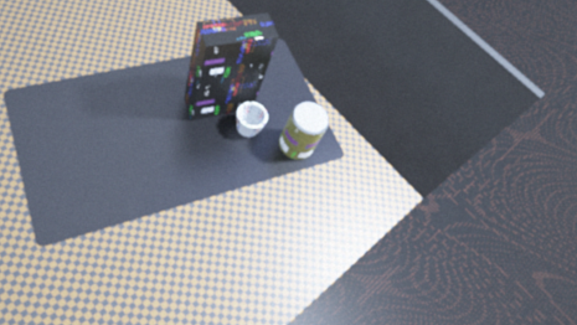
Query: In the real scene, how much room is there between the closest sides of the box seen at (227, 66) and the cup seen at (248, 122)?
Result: About 1.2 cm
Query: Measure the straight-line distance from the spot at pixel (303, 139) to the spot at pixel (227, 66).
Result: About 20.3 cm
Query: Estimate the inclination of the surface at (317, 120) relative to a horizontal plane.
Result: About 0°
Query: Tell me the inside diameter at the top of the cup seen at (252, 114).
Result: About 5.3 cm
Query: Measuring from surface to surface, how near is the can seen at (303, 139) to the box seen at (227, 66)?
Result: About 8.4 cm
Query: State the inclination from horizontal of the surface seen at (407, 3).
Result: About 90°
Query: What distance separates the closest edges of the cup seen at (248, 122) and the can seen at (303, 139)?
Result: About 3.9 cm
